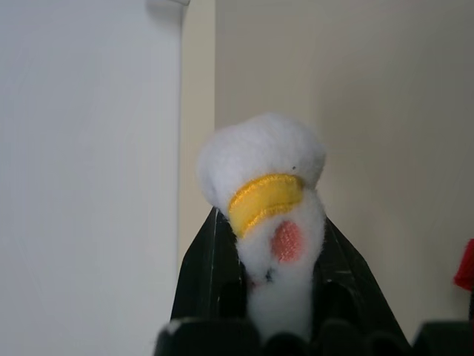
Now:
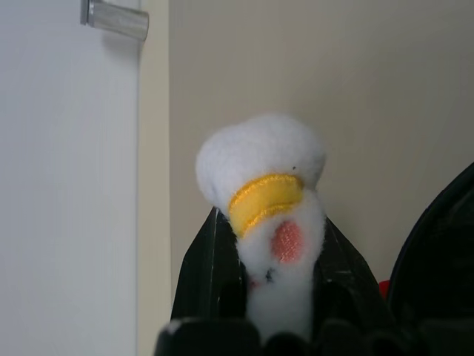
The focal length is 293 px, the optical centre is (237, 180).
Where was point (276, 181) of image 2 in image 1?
moved
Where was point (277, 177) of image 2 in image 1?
moved
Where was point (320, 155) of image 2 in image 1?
on the gripper
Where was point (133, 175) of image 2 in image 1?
[176, 139]
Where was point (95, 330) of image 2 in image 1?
[139, 286]
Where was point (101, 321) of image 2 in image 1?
[144, 278]
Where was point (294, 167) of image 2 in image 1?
moved
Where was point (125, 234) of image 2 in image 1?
[167, 197]
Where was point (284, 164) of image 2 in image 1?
moved
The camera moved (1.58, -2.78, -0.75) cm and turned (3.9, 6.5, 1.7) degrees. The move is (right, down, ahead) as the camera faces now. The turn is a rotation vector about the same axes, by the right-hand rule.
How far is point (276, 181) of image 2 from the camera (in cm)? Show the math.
Match in image 1: it moved, so can't triangulate
Depth ≈ 6.1 cm
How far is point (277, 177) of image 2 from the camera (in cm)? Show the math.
Match in image 1: it moved, so can't triangulate
Depth ≈ 6.1 cm
